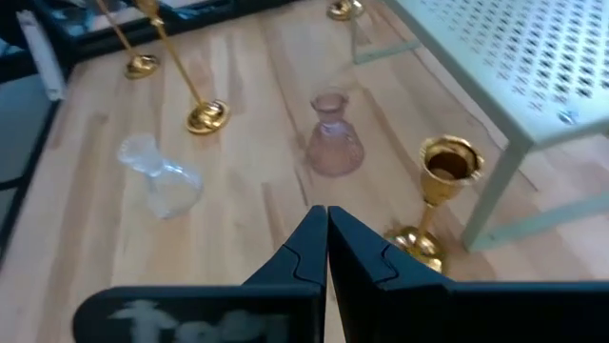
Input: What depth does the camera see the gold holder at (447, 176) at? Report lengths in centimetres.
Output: 17.3 cm
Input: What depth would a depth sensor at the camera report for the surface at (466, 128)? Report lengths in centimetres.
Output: 37.1 cm
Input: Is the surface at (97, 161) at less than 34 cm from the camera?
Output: no
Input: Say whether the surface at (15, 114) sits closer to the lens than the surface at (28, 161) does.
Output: no
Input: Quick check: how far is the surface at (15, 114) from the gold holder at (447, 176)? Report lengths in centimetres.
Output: 70.1 cm
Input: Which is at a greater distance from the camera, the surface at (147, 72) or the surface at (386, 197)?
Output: the surface at (147, 72)
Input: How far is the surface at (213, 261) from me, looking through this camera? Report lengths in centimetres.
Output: 32.1 cm
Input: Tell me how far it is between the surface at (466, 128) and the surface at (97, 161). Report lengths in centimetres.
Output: 49.6 cm
